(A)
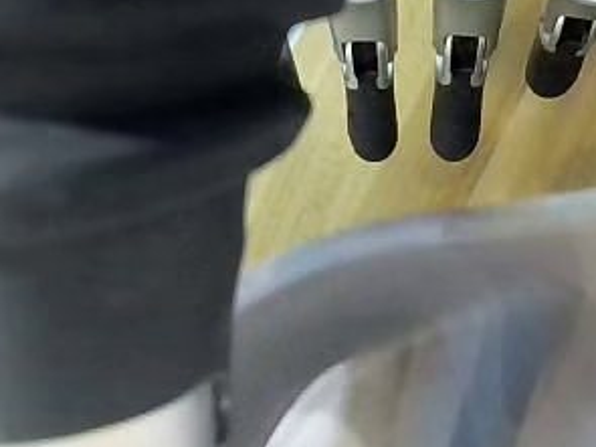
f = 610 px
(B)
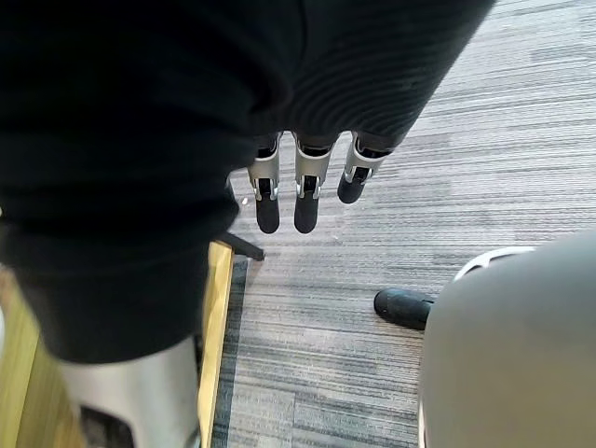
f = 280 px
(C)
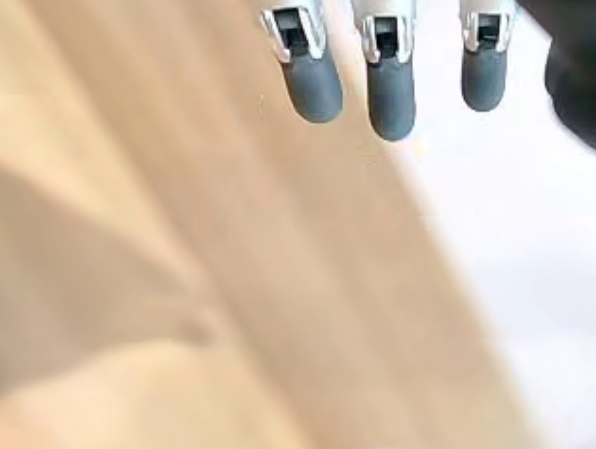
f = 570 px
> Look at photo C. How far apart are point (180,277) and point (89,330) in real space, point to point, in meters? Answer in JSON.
{"estimate_m": 0.026}
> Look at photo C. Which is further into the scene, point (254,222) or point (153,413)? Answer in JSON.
{"estimate": "point (254,222)"}
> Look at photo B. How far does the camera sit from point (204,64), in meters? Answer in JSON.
{"estimate_m": 0.041}
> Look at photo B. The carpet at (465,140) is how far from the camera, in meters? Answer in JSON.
{"estimate_m": 0.550}
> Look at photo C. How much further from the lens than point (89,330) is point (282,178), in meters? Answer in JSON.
{"estimate_m": 0.024}
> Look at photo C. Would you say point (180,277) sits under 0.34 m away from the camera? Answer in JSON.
{"estimate": true}
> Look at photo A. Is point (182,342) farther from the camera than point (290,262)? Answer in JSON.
{"estimate": false}
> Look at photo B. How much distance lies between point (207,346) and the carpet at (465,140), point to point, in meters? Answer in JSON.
{"estimate_m": 0.637}
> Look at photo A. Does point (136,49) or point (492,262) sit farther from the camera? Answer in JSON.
{"estimate": "point (492,262)"}
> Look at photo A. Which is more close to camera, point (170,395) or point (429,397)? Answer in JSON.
{"estimate": "point (170,395)"}
